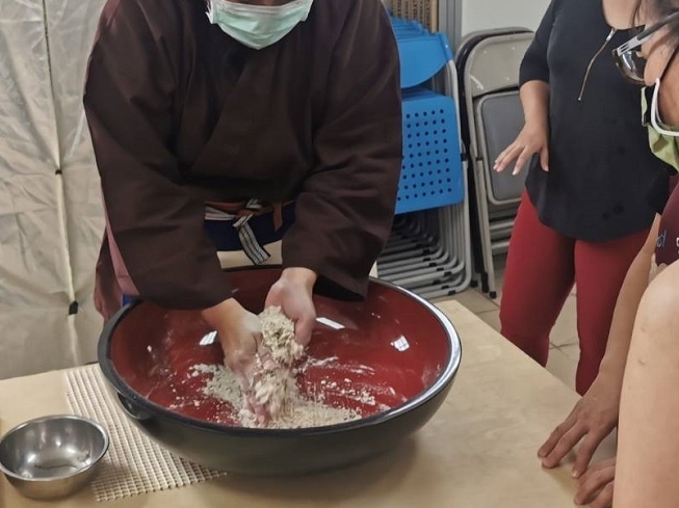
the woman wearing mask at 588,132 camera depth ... 246.6 centimetres.
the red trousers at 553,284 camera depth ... 263.1 centimetres.
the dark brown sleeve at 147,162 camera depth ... 199.3 centimetres.
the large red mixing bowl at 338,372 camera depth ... 196.9 centimetres.
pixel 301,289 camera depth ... 192.1 centimetres.
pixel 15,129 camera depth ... 305.7 centimetres.
